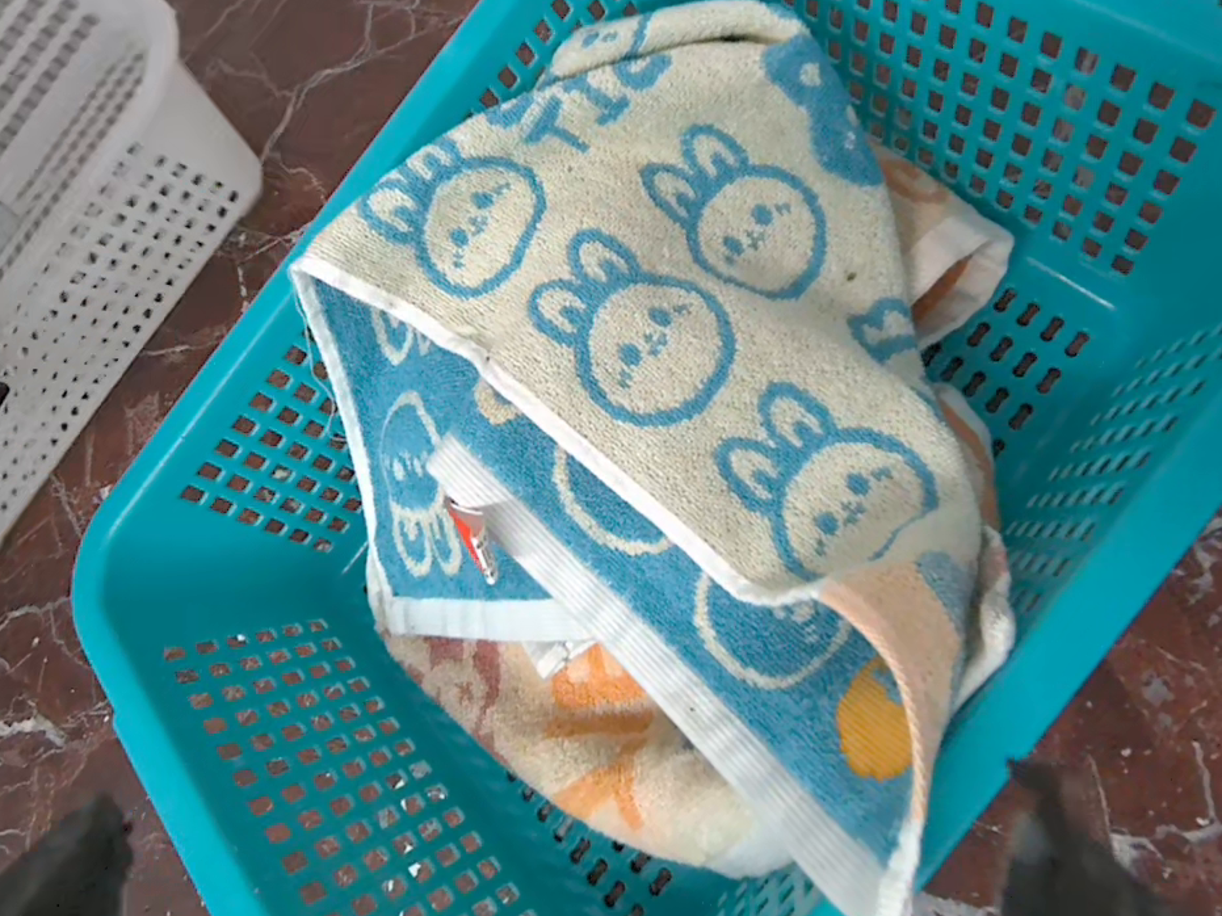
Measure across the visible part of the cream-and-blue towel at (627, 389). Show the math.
Physical size ~ 22.3 cm
Edges: (522, 96), (800, 865)
Size in the image = sqrt((800 - 522)**2 + (865 - 96)**2) = 818 px
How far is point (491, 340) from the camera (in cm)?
29.6
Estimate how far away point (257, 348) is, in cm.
32.8
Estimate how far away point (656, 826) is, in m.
0.274
